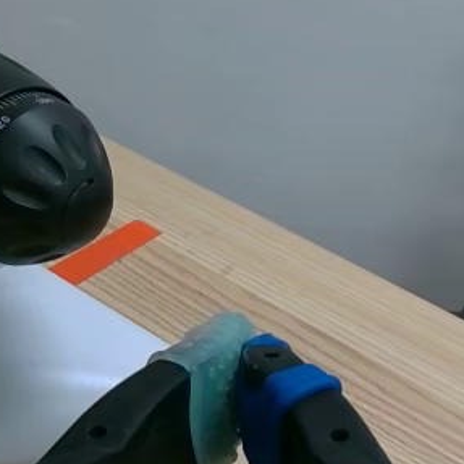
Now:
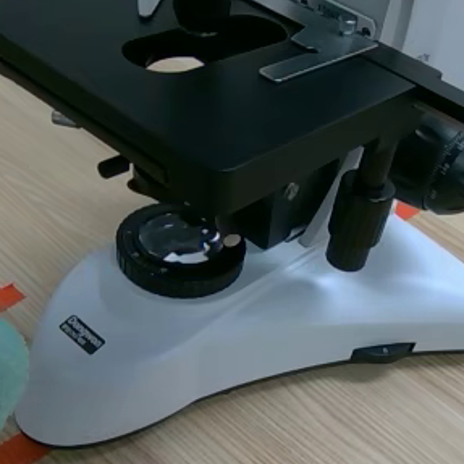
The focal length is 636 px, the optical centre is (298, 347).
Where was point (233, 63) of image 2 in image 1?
out of view
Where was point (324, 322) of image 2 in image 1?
out of view
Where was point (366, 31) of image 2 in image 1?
out of view
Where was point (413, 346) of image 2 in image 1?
out of view
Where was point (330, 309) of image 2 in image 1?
out of view
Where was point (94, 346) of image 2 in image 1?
out of view
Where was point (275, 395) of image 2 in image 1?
out of view
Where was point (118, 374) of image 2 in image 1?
out of view
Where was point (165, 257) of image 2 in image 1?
out of view
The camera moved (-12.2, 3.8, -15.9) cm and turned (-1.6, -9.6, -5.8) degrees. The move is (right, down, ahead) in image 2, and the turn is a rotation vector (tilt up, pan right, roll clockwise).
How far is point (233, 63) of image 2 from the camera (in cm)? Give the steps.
Same point in image 1: out of view, so can't triangulate
Depth ≈ 23.4 cm
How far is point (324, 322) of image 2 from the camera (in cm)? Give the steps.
Same point in image 1: out of view, so can't triangulate
Depth ≈ 35.0 cm
